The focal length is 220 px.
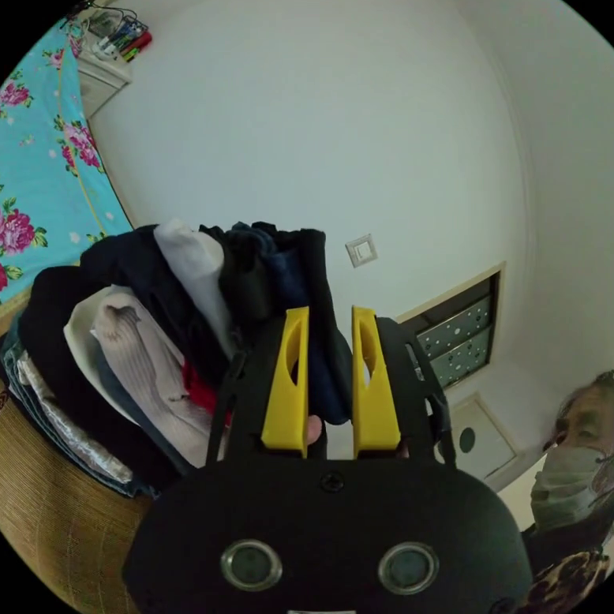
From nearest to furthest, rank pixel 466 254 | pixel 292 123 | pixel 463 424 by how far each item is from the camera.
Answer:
1. pixel 292 123
2. pixel 466 254
3. pixel 463 424

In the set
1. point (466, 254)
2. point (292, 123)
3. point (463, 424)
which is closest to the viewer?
point (292, 123)

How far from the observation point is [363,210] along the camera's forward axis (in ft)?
4.25

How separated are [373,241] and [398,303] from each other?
0.57 metres

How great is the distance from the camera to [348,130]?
3.411ft

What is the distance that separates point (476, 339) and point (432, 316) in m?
0.96

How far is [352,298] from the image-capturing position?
63.31 inches

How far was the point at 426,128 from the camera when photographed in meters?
1.03

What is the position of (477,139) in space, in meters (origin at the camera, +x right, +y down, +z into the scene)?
(1.222, -1.260, 1.041)

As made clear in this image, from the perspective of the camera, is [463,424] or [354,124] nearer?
[354,124]

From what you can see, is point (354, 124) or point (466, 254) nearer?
point (354, 124)

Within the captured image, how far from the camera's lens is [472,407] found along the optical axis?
2267 mm

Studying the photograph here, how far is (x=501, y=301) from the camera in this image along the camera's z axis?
182.8cm

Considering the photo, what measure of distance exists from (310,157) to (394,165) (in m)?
0.53

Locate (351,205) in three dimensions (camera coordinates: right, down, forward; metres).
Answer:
(0.269, -0.630, 1.275)

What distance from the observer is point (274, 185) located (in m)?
1.18

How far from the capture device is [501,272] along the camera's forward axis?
1643 millimetres

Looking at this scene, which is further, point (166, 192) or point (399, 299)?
point (399, 299)

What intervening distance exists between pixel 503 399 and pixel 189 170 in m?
3.98

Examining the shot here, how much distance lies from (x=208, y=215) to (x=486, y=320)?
114.53 inches

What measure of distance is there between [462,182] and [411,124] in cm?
57.7

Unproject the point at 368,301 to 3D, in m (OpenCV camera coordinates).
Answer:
(0.468, -0.046, 1.634)

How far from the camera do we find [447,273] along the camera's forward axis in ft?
5.19
